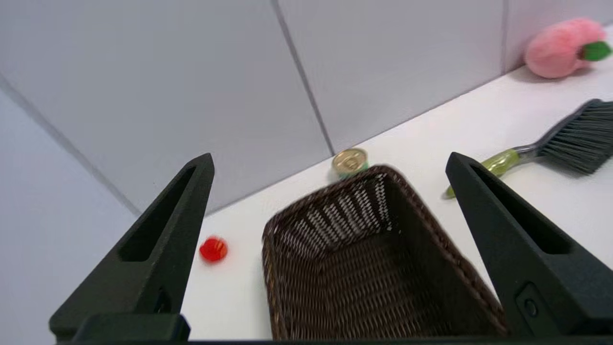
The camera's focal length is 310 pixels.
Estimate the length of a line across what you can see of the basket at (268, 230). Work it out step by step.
Real size ≈ 22.0 cm
Edges: (262, 256), (457, 249)
Size in the image = √((457 − 262)² + (256 − 249)²) = 195 px
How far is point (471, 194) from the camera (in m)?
0.103
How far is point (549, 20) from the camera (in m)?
0.600
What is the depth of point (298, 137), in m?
0.612
